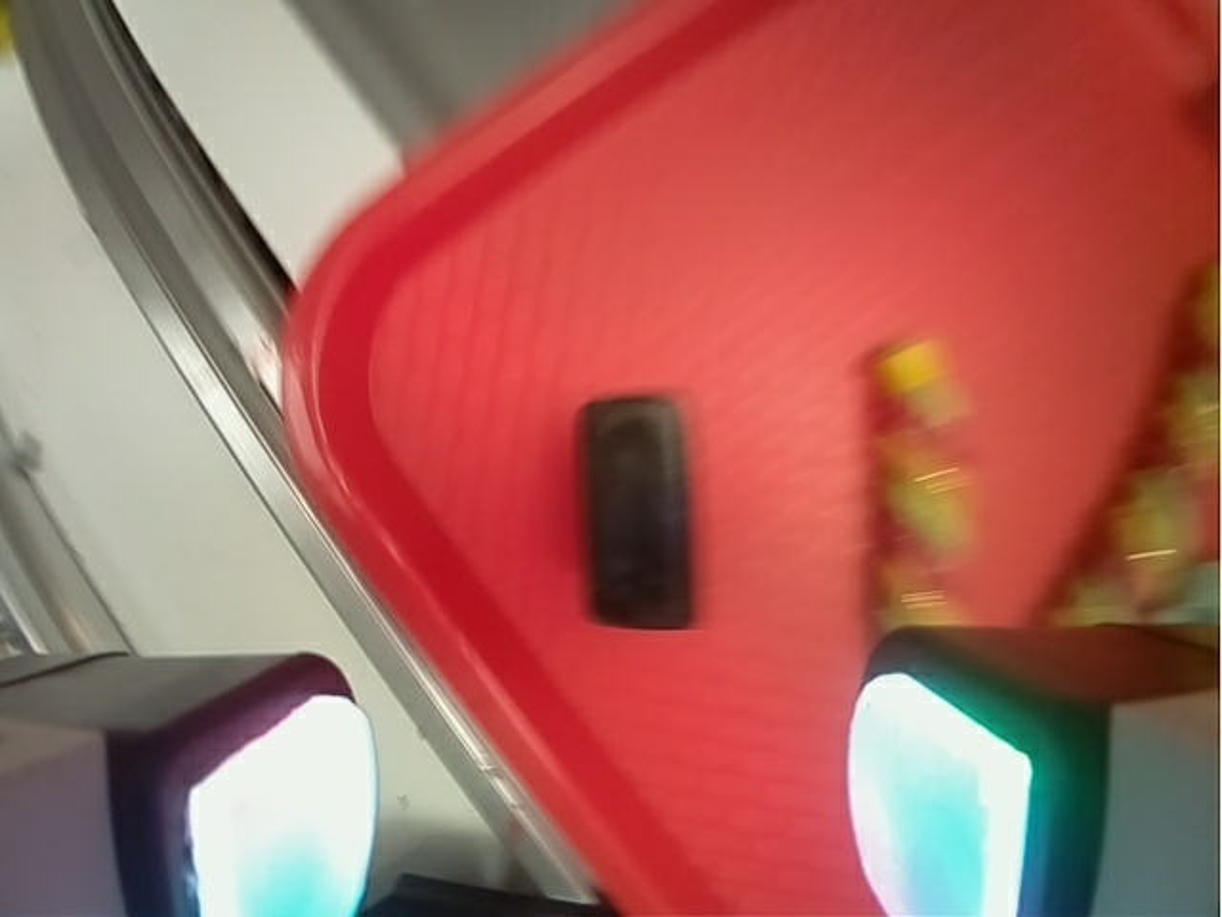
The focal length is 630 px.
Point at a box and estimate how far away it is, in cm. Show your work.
Location: (638, 509)
Opposite edges: (629, 397), (646, 629)
Span in the image = sqrt((646 - 629)^2 + (629 - 397)^2) = 233 px
Physical span ≈ 6.2 cm
Distance from the camera = focal length * physical span / span in the image = 630 * 6.2 / 233 = 16.8 cm
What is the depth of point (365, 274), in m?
0.184
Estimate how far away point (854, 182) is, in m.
0.193
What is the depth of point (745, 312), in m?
0.194
